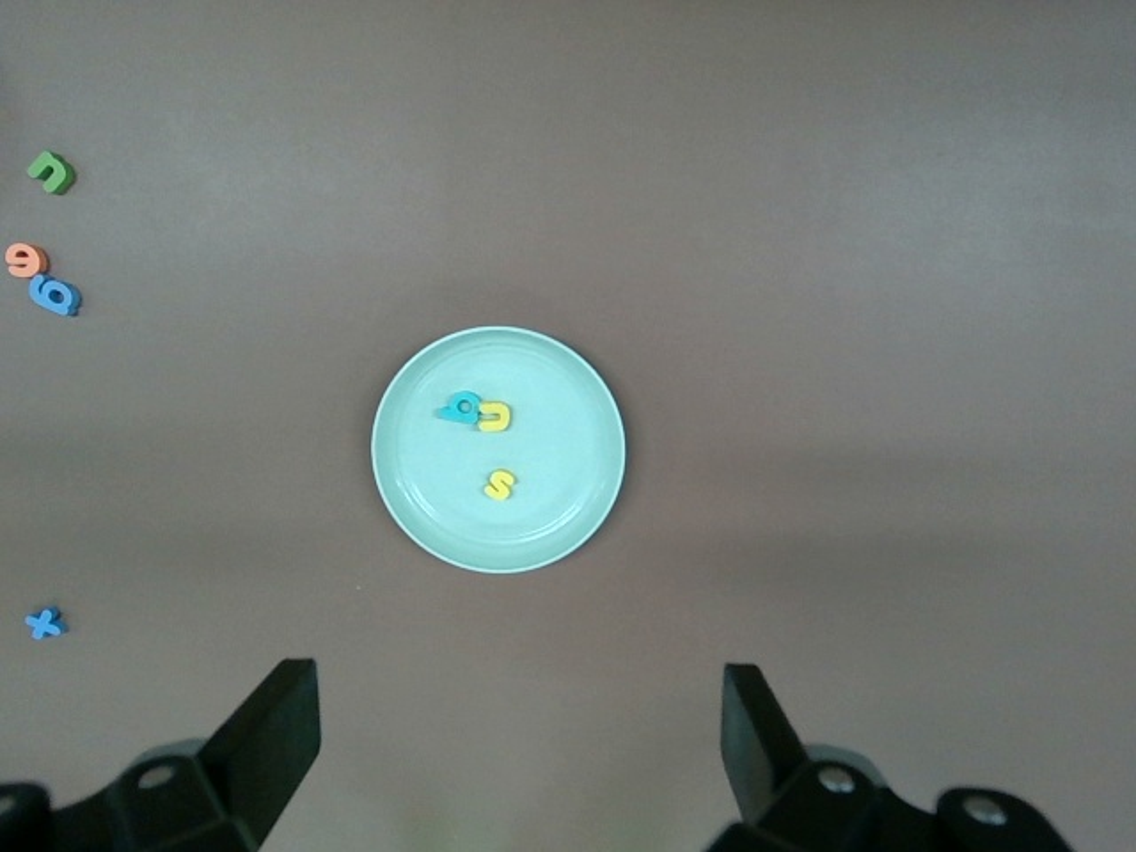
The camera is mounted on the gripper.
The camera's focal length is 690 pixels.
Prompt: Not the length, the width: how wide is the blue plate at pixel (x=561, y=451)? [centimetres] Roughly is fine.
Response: 20

